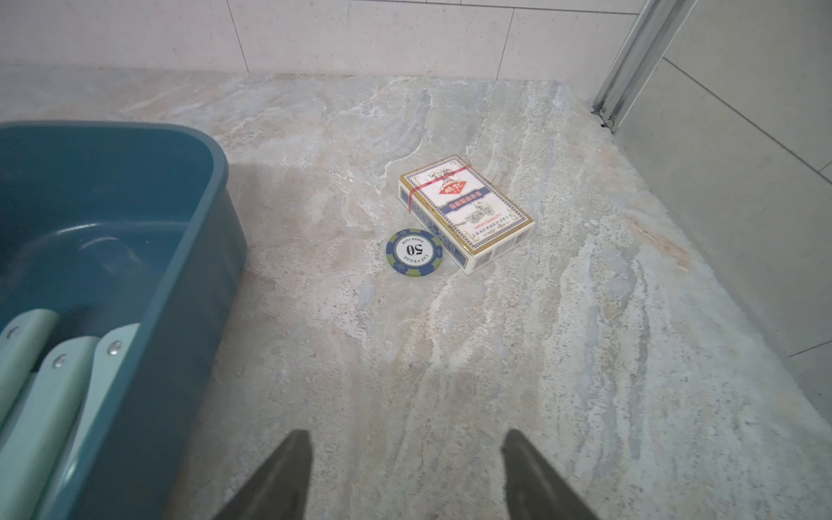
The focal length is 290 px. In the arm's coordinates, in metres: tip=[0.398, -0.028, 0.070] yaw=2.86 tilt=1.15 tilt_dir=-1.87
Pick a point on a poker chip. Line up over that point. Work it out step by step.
Poker chip: at (414, 251)
Going straight down, the gripper lands at: (401, 466)
Gap right in the image: about 0.007 m
Gap up in the image: about 0.121 m
Image right, in the arm's axes = (cos(yaw), sin(yaw)) = (cos(2.86), sin(2.86)) = (-0.961, 0.278)
Image up, in the arm's axes = (-sin(yaw), cos(yaw)) = (-0.278, -0.961)
Move = gap right * image right + gap up * image up = 0.007 * (-0.961, 0.278) + 0.121 * (-0.278, -0.961) = (-0.040, -0.114) m
Target = tip + move = (0.398, -0.028) + (-0.040, -0.114) = (0.358, -0.142) m
Distance to move = sqrt((-0.040)^2 + (-0.114)^2) = 0.121 m
Lined up before the move (within 0.02 m)? 0.121 >= 0.02, so no
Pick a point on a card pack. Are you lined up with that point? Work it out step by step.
Card pack: at (466, 212)
Going straight down, the gripper lands at: (401, 466)
Gap right in the image: about 0.043 m
Gap up in the image: about 0.144 m
Image right, in the arm's axes = (cos(yaw), sin(yaw)) = (cos(2.86), sin(2.86)) = (-0.961, 0.278)
Image up, in the arm's axes = (-sin(yaw), cos(yaw)) = (-0.278, -0.961)
Move = gap right * image right + gap up * image up = 0.043 * (-0.961, 0.278) + 0.144 * (-0.278, -0.961) = (-0.081, -0.126) m
Target = tip + move = (0.398, -0.028) + (-0.081, -0.126) = (0.317, -0.154) m
Distance to move = sqrt((-0.081)^2 + (-0.126)^2) = 0.150 m
Lined up (within 0.02 m)? 0.150 >= 0.02, so no
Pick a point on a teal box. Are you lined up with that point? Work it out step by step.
Teal box: at (219, 180)
Going straight down, the gripper lands at: (401, 466)
Gap right in the image: about -0.096 m
Gap up in the image: about 0.104 m
Image right, in the arm's axes = (cos(yaw), sin(yaw)) = (cos(2.86), sin(2.86)) = (-0.961, 0.278)
Image up, in the arm's axes = (-sin(yaw), cos(yaw)) = (-0.278, -0.961)
Move = gap right * image right + gap up * image up = -0.096 * (-0.961, 0.278) + 0.104 * (-0.278, -0.961) = (0.063, -0.127) m
Target = tip + move = (0.398, -0.028) + (0.063, -0.127) = (0.461, -0.155) m
Distance to move = sqrt(0.063^2 + (-0.127)^2) = 0.142 m
Lined up (within 0.02 m)? 0.142 >= 0.02, so no
